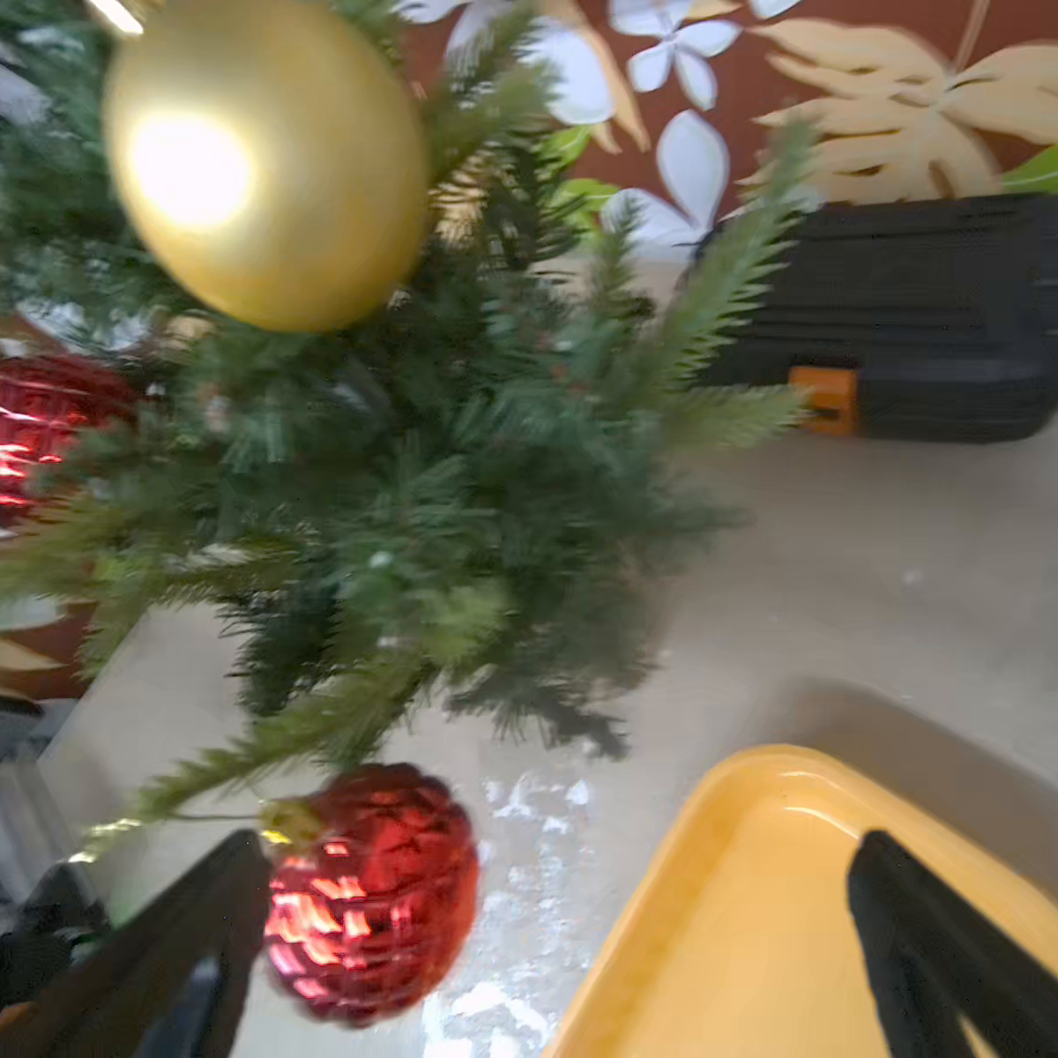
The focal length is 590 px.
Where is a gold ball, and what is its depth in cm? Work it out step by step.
Pixel: (264, 141)
Opposite edges: (111, 165), (427, 165)
Size in the image = 427 - 111 = 316 px
True size ≈ 5.5 cm
Distance from the camera = focal length * true size / size in the image = 590 * 5.5 / 316 = 10.3 cm
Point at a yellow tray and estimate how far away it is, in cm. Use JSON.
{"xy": [729, 967], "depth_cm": 29.6}
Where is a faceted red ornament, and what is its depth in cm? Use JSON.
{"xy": [370, 916], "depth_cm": 13.6}
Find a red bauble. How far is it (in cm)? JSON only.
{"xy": [18, 413], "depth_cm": 16.2}
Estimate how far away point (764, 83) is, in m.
0.439
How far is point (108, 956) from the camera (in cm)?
6.9
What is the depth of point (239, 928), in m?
0.088
